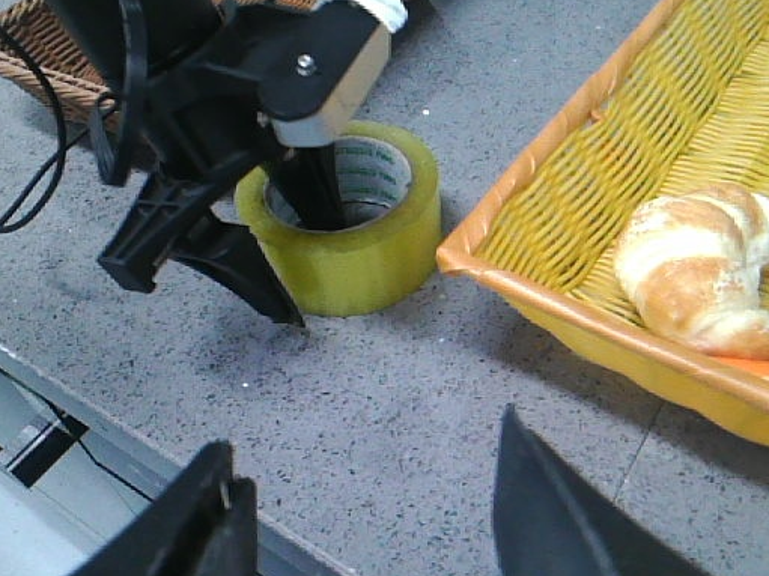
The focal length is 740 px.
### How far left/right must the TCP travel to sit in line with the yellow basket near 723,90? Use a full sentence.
Taken left-right from the claw, the yellow basket near 723,90 is located 224mm to the right.

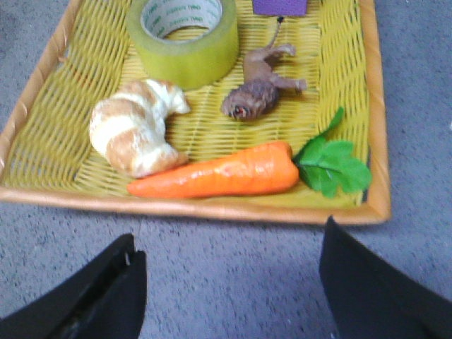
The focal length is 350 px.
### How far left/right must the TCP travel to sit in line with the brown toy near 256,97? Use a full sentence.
Taken left-right from the claw, the brown toy near 256,97 is located 25mm to the right.

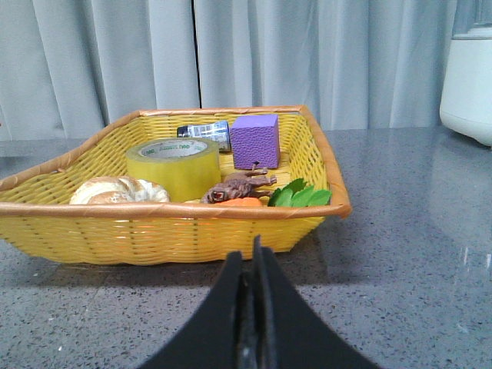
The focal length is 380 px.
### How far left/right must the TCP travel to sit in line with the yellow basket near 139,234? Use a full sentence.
Taken left-right from the claw, the yellow basket near 139,234 is located 78mm to the left.

